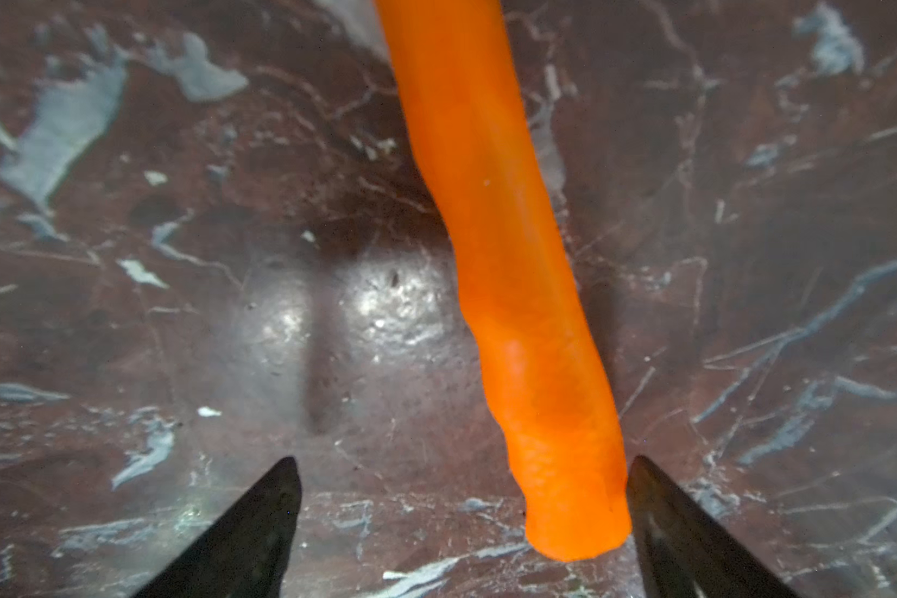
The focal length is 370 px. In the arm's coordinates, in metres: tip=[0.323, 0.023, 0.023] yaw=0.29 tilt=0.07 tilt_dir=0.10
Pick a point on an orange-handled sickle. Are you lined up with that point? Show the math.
Orange-handled sickle: pixel (551, 402)
Spot straight below the gripper: (461, 433)
Offset right in the picture ≈ 0.018 m
Offset up in the picture ≈ 0.029 m
Picture right, in the arm's axes = (cos(yaw), sin(yaw)) = (cos(0.29), sin(0.29)) = (0.958, 0.286)
Picture up, in the arm's axes = (-sin(yaw), cos(yaw)) = (-0.286, 0.958)
Move = offset right · picture right + offset up · picture up = 0.018 · (0.958, 0.286) + 0.029 · (-0.286, 0.958) = (0.009, 0.033) m
Goal = tip + move = (0.323, 0.023) + (0.009, 0.033) = (0.332, 0.056) m
Length of the move = √(0.009² + 0.033²) = 0.034 m
Lined up (within 0.02 m)? 0.034 ≥ 0.02, so no
